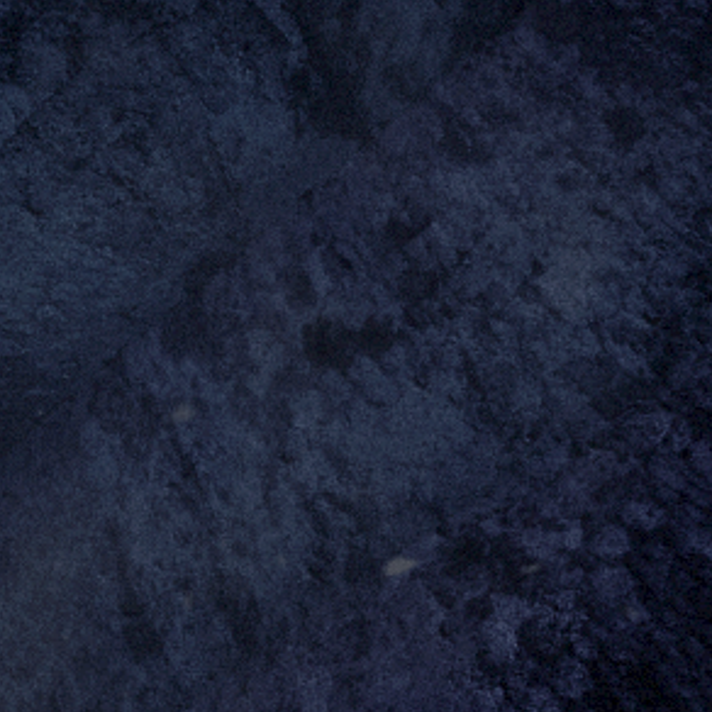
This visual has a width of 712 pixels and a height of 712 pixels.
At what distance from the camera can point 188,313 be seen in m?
4.27

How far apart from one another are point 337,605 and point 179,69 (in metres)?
2.30

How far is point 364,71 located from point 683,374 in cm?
205

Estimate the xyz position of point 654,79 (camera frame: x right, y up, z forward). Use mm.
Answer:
(1341, 1184, 3844)

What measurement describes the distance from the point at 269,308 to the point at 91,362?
1.02 m

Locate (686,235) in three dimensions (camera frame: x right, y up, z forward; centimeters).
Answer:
(139, 47, 345)

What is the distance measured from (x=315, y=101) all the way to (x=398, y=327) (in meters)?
1.12

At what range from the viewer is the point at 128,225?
12.5ft

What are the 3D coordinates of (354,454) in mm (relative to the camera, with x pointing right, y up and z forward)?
(-4, -471, 3551)

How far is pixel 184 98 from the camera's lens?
11.7ft

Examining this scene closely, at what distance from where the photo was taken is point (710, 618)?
2.10 meters

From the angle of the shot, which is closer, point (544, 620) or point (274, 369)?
point (544, 620)

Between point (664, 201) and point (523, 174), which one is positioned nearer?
point (664, 201)

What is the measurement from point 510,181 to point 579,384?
109 cm

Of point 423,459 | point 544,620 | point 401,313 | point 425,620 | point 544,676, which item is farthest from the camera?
point 401,313

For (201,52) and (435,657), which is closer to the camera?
(435,657)

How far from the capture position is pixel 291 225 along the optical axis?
4.27m

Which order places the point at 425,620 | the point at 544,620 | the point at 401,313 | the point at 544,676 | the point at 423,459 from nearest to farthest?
the point at 544,676 < the point at 544,620 < the point at 425,620 < the point at 423,459 < the point at 401,313

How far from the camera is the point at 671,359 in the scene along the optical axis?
3.23m

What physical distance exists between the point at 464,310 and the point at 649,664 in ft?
6.34

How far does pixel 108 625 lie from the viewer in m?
3.62

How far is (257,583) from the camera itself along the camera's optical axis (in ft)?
11.3

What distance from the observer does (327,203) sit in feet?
13.9
